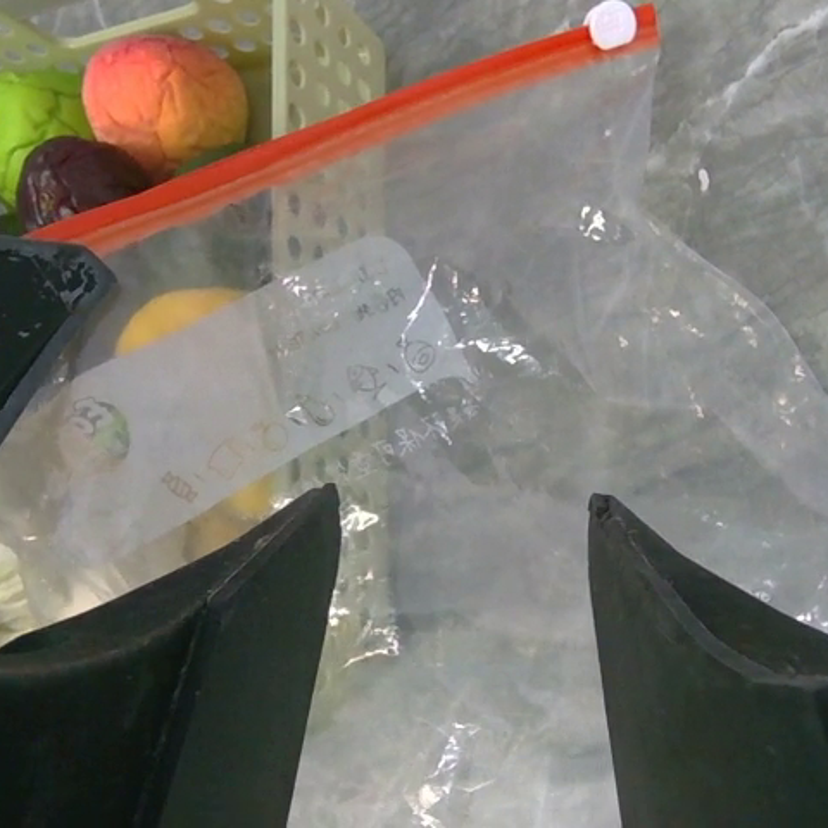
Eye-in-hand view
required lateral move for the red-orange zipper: left
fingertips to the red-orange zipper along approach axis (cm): 13.3
